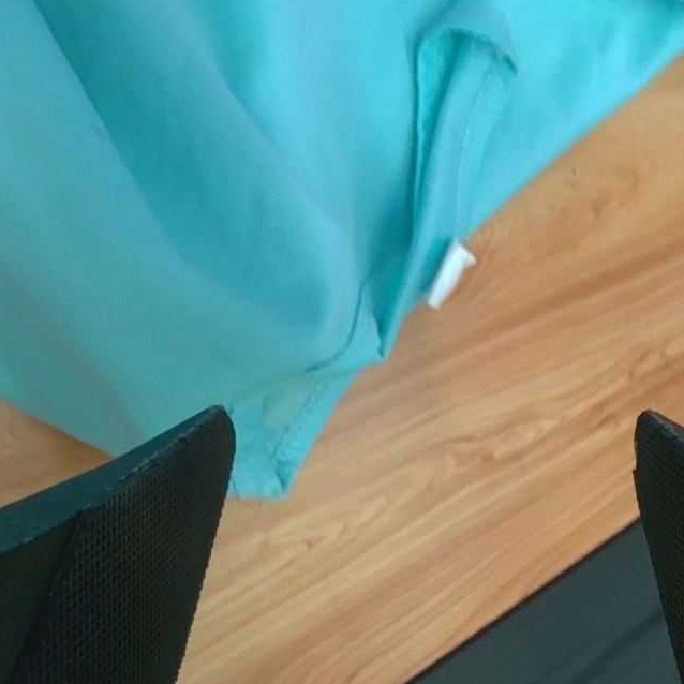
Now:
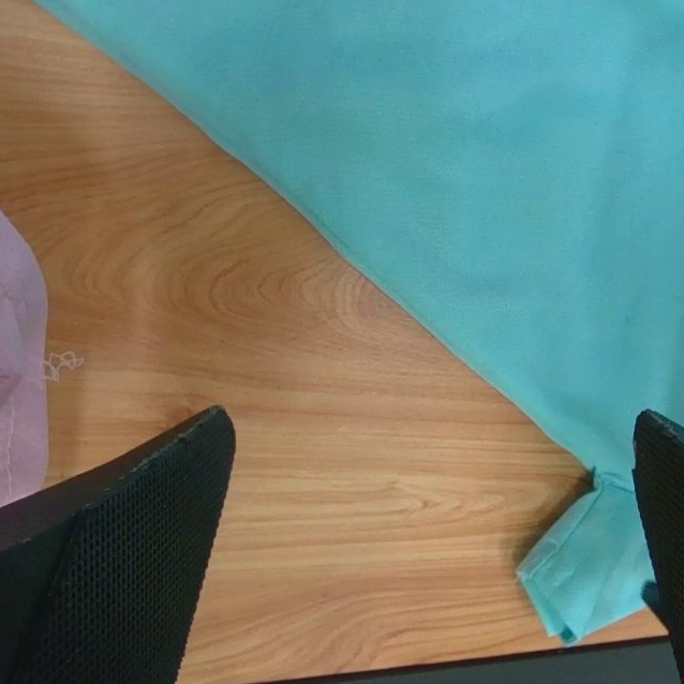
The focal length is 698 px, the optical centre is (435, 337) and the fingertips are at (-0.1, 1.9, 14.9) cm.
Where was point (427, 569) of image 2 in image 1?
[348, 601]
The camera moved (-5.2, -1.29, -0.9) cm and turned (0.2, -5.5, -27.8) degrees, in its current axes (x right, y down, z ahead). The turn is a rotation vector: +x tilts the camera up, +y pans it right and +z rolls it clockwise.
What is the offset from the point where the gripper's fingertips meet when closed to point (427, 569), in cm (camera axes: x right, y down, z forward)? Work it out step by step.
Match in image 1: (348, 601)
Lens distortion: small
Corrected for the turn = (348, 601) rotated by (-0.2, 5.5, 27.8) degrees = (301, 545)
Disparity in x = 301 − 427 = -126 px
Pixels from centre = 301 − 435 = -134 px
Depth = (focal length × move right − pixels from centre × move ahead) / disparity = (698 × (-5.2) − (-134) × (-0.9)) / (-126) = (-3629.6 − 120.6) / (-126) = -3750.2 / (-126) = 29.8 cm
Right of the camera = (x − centre x) × depth / focal length = (427 − 435) × 29.8 / 698 = -0.3 cm
Down from the camera = (y − centre y) × depth / focal length = (569 − 337) × 29.8 / 698 = 9.9 cm
Offset = (right, down, depth) − fingertips = (-0.3, 9.9, 29.8) − (-0.1, 1.9, 14.9) = (-0.2, 8.0, 14.9) cm
Between the fingers? no
